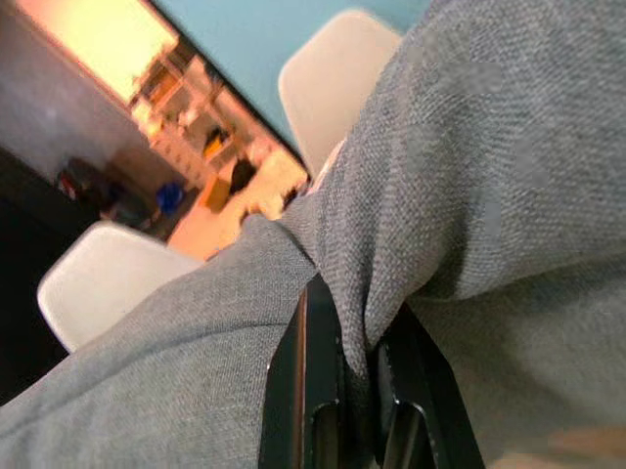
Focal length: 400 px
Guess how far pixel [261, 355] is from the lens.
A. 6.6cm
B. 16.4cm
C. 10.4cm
C. 10.4cm
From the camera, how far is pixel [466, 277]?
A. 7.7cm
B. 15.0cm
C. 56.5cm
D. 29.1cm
A. 7.7cm
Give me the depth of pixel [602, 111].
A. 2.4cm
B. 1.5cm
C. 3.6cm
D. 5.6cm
D. 5.6cm
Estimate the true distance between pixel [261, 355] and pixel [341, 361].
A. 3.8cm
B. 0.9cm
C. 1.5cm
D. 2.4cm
A. 3.8cm
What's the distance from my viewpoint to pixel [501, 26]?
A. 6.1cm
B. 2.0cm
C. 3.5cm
A. 6.1cm
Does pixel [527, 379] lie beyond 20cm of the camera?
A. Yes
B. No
B. No
